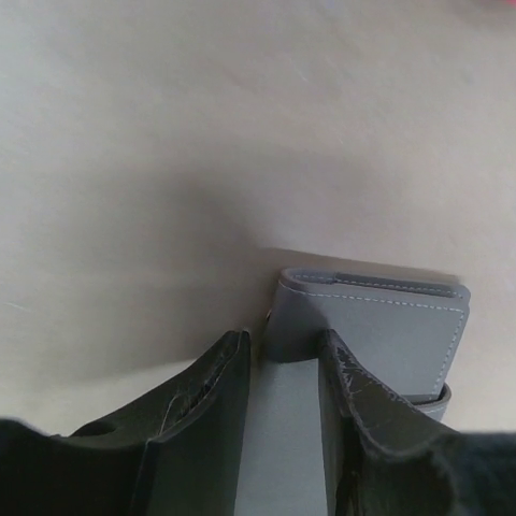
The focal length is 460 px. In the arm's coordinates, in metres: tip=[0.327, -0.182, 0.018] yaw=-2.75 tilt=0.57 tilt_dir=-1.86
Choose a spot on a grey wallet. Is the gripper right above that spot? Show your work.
Grey wallet: at (396, 317)
Going straight down, the gripper lands at: (282, 340)
Gap right in the image ≈ 0.039 m
Gap up in the image ≈ 0.005 m
Image right, in the arm's axes = (cos(yaw), sin(yaw)) = (cos(-2.75), sin(-2.75)) = (-0.924, -0.382)
Image up, in the arm's axes = (-sin(yaw), cos(yaw)) = (0.382, -0.924)
Move = gap right × image right + gap up × image up = 0.039 × (-0.924, -0.382) + 0.005 × (0.382, -0.924) = (-0.034, -0.020) m
Target = tip + move = (0.327, -0.182) + (-0.034, -0.020) = (0.293, -0.202) m
Distance to move = √((-0.034)² + (-0.020)²) = 0.039 m
Lined up (within 0.02 m)? 0.039 ≥ 0.02, so no
